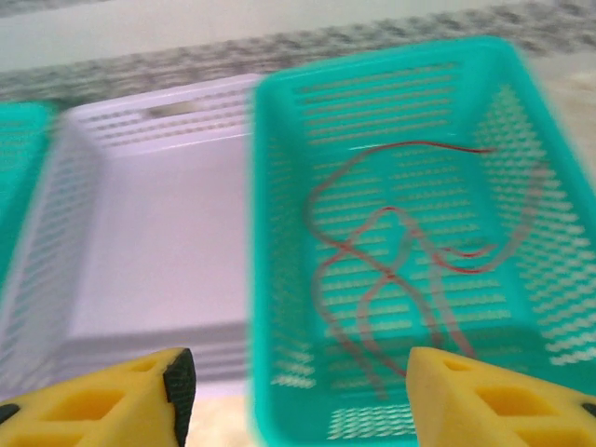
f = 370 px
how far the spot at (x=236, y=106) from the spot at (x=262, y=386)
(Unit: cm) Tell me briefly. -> About 33.2 cm.
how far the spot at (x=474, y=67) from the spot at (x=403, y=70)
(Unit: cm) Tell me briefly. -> About 7.0 cm.
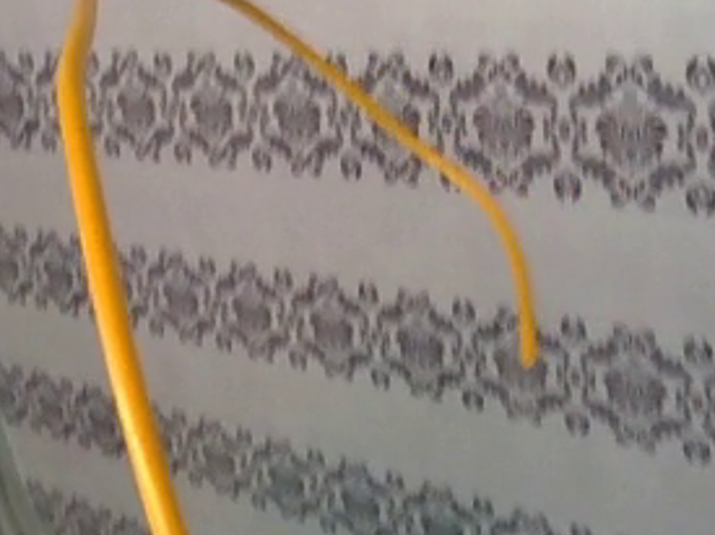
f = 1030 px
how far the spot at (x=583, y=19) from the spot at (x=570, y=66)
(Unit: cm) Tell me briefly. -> About 2.2 cm.
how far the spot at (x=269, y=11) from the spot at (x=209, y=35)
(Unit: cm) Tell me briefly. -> About 4.6 cm.
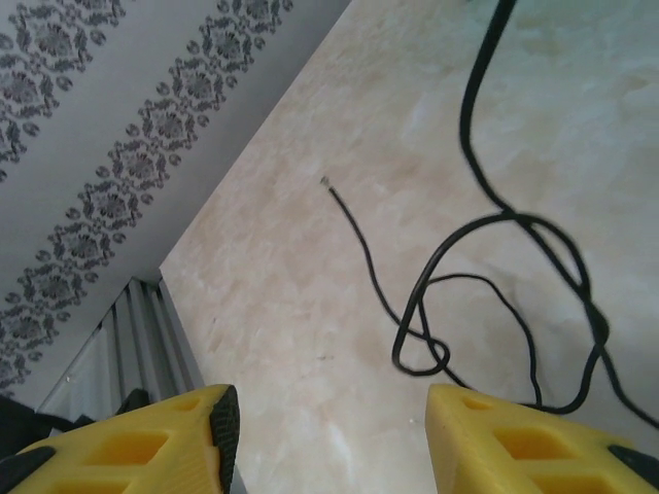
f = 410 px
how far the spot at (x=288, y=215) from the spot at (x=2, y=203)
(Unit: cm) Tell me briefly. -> About 33.5 cm.
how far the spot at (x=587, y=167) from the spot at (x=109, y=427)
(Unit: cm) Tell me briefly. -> About 18.8 cm.
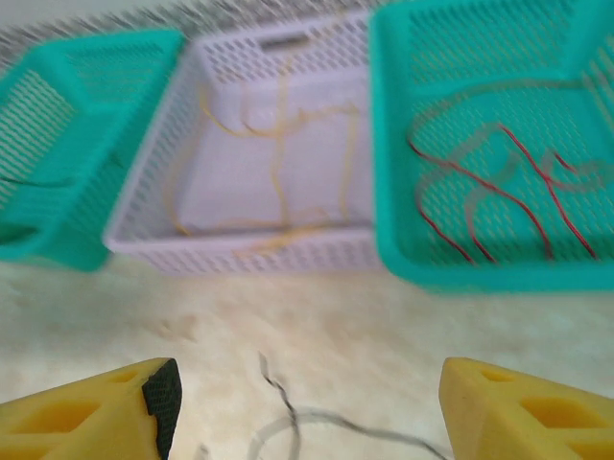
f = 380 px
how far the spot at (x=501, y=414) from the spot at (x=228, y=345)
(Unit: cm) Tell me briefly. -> About 30.7 cm.
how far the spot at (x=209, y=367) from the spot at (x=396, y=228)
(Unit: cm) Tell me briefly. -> About 20.8 cm.
